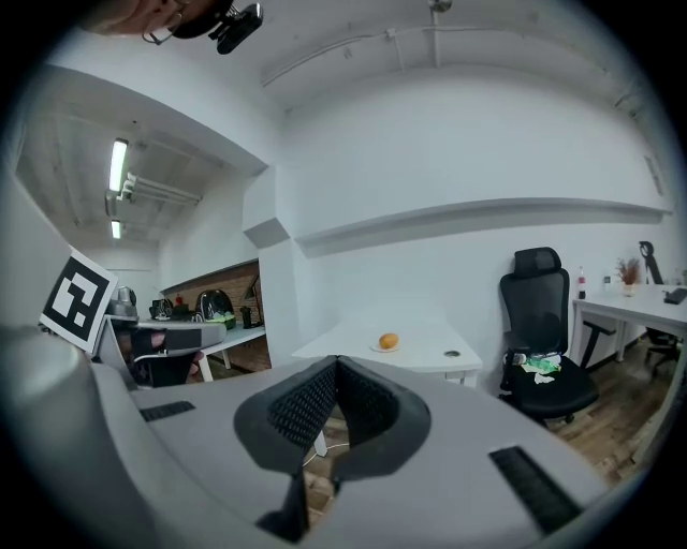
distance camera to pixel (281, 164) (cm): 115
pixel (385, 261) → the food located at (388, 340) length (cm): 58
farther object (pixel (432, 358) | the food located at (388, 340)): food located at (388, 340)
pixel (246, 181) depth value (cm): 123
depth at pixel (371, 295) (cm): 114
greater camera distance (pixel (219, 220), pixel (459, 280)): pixel (219, 220)
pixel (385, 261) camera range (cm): 111
